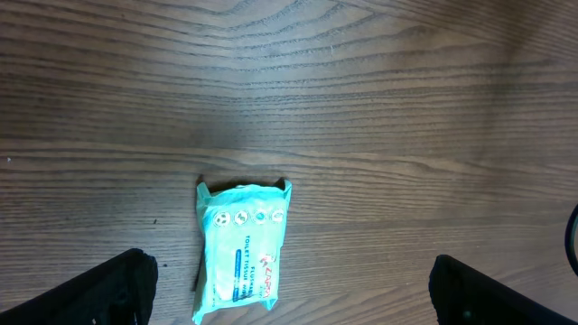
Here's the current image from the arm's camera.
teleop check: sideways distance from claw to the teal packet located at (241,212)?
Approximately 3.8 centimeters left.
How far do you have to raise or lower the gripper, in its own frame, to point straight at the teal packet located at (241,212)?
Move 6.5 centimeters down.
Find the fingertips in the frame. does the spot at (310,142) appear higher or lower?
In the frame, the spot at (310,142) appears higher than the fingertips.
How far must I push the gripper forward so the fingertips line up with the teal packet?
Around 12.0 centimeters forward.
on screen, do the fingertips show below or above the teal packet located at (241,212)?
The fingertips appear below the teal packet located at (241,212) in the photo.
